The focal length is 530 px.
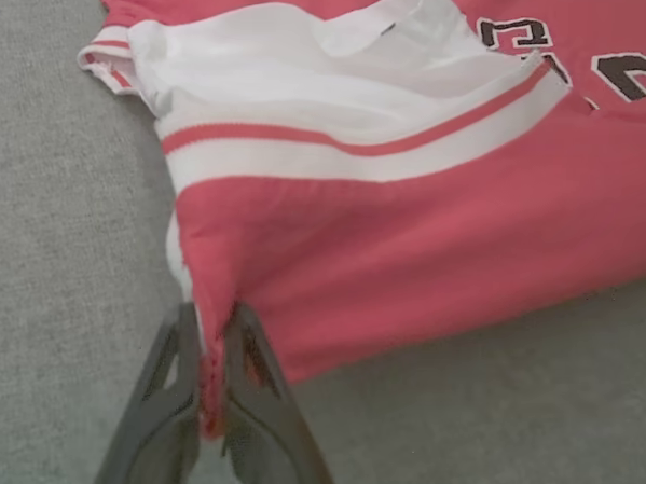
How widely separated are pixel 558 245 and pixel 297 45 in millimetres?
107

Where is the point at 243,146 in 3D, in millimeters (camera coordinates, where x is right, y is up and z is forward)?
(-16, 19, 107)

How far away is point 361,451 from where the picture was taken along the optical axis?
0.137 metres

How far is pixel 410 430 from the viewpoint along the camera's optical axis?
14.3 centimetres

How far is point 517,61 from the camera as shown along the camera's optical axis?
0.192 metres

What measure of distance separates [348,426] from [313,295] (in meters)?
0.042

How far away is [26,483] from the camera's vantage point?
4.26 inches

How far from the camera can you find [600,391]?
16.7cm

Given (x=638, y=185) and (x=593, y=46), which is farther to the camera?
(x=593, y=46)

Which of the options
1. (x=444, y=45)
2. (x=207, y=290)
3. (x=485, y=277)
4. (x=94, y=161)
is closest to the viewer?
(x=207, y=290)

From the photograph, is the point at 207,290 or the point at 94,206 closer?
the point at 207,290

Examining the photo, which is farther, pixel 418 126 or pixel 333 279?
pixel 418 126

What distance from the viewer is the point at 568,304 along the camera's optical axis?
0.181 meters

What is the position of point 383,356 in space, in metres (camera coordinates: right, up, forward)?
(0.017, -0.032, 0.154)

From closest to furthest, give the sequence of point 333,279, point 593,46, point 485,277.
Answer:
1. point 333,279
2. point 485,277
3. point 593,46

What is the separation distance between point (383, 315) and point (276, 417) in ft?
0.198

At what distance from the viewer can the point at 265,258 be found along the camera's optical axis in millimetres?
110

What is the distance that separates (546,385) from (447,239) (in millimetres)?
59

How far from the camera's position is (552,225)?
15.5 cm

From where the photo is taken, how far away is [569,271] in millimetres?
158

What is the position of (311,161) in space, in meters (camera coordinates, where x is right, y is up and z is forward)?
(-0.003, 0.017, 0.117)

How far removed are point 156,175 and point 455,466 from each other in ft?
0.405

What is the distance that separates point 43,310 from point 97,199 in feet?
0.139
